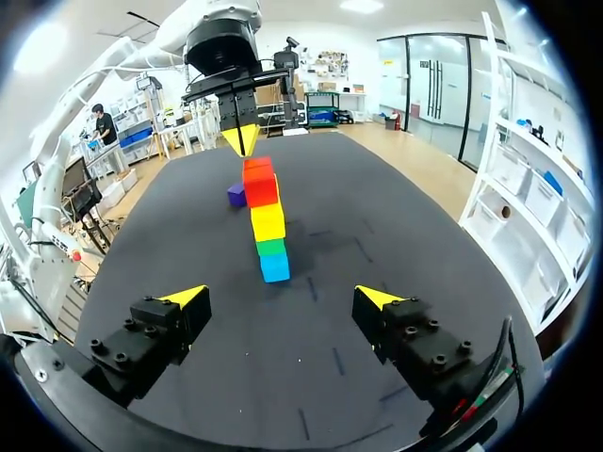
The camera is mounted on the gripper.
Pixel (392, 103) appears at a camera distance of 146.1 inches.
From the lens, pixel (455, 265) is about 8.1 inches away.
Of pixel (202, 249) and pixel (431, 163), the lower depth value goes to pixel (202, 249).
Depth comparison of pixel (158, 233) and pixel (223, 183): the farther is pixel (223, 183).
